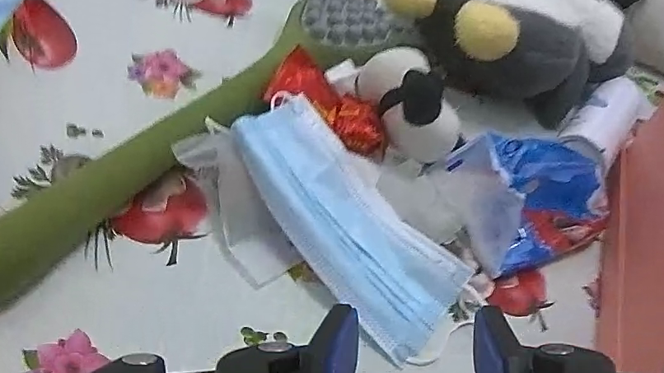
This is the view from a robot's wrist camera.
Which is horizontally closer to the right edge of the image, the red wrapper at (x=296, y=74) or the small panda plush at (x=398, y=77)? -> The small panda plush
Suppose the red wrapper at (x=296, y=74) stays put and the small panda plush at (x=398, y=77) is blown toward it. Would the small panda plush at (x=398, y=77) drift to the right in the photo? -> No
